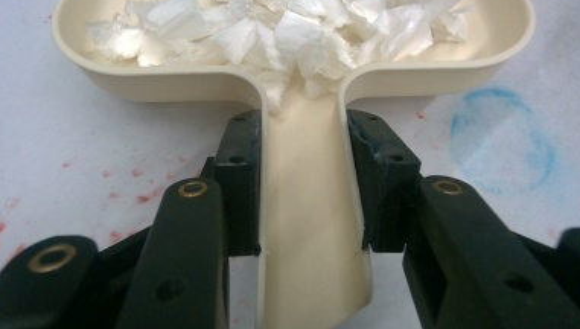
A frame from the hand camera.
Question: depth from camera for the paper scraps located at x=291, y=23
Answer: Close to 11cm.

Question: the surface at x=101, y=93 further than 20cm from cam
Answer: Nope

Question: I need to know which of the surface at x=250, y=214 and the surface at x=154, y=128 is farther from the camera.
Answer: The surface at x=154, y=128 is more distant.

Question: Which of these is closer to the viewer: the surface at x=430, y=229 or the surface at x=47, y=44?
Answer: The surface at x=430, y=229 is closer to the camera.

Question: Does the surface at x=382, y=72 or the surface at x=57, y=215 sit farther from the camera?
Answer: The more distant is the surface at x=57, y=215.

